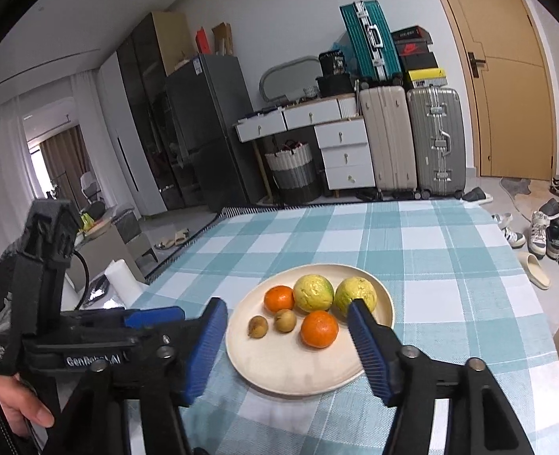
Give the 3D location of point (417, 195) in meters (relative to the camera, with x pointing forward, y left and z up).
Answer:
(1.465, -0.937, 0.231)

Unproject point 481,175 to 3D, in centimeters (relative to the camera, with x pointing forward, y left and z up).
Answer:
(157.4, -177.2, 50.2)

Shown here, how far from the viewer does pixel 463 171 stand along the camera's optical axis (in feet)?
4.059

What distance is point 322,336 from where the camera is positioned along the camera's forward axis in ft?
0.758

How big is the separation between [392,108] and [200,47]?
190.9 centimetres

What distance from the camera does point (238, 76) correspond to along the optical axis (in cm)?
202.1

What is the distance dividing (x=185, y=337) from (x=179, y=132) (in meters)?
2.496

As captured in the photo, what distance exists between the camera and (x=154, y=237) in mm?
2331

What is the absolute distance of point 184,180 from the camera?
101.20 inches

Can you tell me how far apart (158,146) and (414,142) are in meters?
2.566

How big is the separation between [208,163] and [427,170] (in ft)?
5.912

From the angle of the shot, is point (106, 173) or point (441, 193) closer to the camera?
point (441, 193)

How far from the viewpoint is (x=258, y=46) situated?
1.866 m

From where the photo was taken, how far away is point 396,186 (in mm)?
1533

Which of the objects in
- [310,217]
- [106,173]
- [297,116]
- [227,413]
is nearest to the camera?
[227,413]

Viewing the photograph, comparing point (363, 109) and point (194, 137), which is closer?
point (363, 109)

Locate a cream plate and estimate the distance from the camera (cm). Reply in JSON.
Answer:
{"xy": [296, 371], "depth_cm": 22.5}

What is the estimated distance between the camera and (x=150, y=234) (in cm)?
250.3
